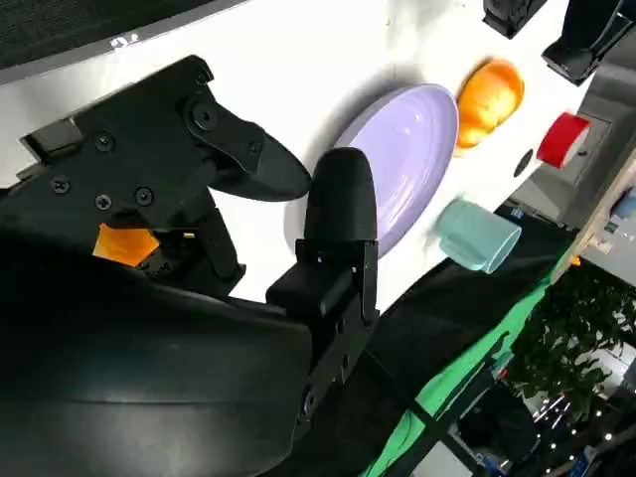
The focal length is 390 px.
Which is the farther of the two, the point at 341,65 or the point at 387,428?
the point at 387,428

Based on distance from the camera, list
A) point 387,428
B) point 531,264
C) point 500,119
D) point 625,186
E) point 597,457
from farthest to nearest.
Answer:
point 597,457
point 625,186
point 531,264
point 387,428
point 500,119

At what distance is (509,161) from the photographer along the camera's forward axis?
63.0 cm

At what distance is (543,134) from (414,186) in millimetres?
414

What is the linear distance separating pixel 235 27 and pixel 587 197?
210.6 cm

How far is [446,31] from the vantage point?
324mm

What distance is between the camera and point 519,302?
3.254 feet

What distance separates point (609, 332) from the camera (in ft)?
9.810

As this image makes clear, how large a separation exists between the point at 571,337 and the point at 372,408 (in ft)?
10.010

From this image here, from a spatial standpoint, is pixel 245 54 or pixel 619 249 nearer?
pixel 245 54

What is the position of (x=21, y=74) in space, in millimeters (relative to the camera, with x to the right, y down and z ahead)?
(-118, -67, 154)

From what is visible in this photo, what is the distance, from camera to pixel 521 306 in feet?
3.386

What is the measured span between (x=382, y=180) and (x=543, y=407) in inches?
170.17

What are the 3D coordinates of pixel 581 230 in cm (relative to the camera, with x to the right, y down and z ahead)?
(121.2, -5.6, 177.4)

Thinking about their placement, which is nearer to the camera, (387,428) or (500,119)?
(500,119)

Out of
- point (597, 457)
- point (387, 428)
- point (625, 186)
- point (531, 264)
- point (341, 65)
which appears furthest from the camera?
point (597, 457)

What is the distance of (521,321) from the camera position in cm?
117.3

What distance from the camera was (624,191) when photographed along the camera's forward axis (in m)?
1.783

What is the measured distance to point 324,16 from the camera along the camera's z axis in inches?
9.12

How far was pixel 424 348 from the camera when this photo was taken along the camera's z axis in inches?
35.97

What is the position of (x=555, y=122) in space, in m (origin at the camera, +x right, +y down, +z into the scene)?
(0.421, -0.213, 0.685)

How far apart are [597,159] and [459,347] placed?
4.635 ft

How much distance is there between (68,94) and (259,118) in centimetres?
10.6
